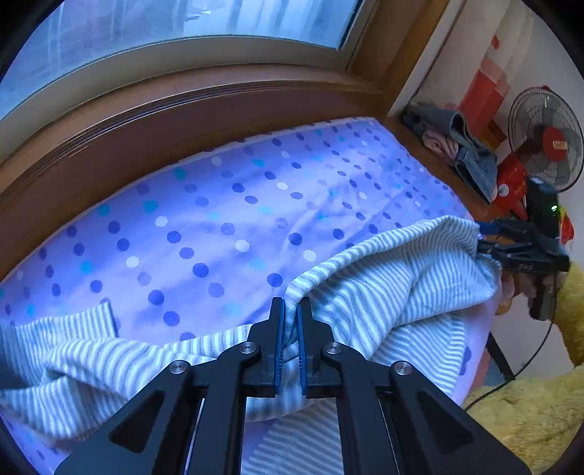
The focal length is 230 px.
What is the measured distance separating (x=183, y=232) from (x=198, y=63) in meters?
0.244

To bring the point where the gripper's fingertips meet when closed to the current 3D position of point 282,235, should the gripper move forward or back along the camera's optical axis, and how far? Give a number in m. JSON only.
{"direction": "forward", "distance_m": 0.079}

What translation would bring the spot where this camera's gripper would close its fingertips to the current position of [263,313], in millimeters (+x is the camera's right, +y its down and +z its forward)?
(-21, 17, 33)

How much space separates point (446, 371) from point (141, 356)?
0.272 metres

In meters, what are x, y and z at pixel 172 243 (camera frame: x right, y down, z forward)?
(-0.103, -0.001, 0.177)

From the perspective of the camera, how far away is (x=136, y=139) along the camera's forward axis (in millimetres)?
166

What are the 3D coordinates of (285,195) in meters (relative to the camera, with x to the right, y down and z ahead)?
(-0.006, -0.054, 0.239)

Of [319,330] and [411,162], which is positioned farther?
[411,162]

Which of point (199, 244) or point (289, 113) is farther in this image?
point (289, 113)

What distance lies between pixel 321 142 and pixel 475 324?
34.8 cm

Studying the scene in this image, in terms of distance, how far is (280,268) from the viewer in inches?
7.45

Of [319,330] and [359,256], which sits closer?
[319,330]

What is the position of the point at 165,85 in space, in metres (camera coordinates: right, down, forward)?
(-0.148, -0.188, 0.184)

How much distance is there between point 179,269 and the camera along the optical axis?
0.168 meters

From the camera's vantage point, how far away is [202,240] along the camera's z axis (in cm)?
18.7

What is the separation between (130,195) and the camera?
0.608ft

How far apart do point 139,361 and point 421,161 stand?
61.1 cm

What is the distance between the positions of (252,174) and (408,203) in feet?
0.742

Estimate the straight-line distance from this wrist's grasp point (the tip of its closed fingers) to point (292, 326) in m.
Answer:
0.019

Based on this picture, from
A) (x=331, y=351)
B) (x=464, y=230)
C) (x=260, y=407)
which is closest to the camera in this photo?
(x=331, y=351)

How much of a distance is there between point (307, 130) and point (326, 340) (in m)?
0.324

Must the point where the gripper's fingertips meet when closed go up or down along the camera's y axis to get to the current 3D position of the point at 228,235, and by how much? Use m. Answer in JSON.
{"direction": "up", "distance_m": 0.043}

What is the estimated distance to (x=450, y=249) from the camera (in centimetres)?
21.0

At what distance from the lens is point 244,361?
71 mm

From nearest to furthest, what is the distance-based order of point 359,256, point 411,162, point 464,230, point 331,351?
point 331,351
point 359,256
point 464,230
point 411,162

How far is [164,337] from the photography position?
0.447ft

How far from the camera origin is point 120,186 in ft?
0.604
